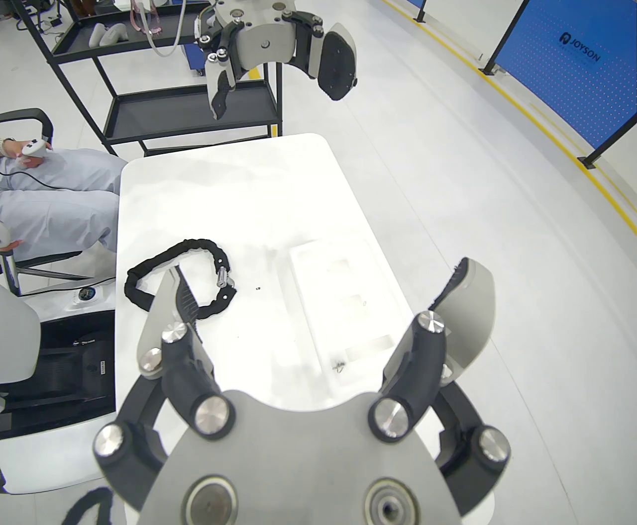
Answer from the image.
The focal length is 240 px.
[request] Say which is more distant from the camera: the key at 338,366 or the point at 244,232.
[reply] the point at 244,232
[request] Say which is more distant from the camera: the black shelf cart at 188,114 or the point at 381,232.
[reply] the point at 381,232
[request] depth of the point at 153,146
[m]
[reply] about 1.429m
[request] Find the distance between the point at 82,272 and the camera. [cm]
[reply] about 102.5cm
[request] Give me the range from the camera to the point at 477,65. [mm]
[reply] about 2490mm
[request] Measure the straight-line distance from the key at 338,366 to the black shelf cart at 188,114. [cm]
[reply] about 124.9cm
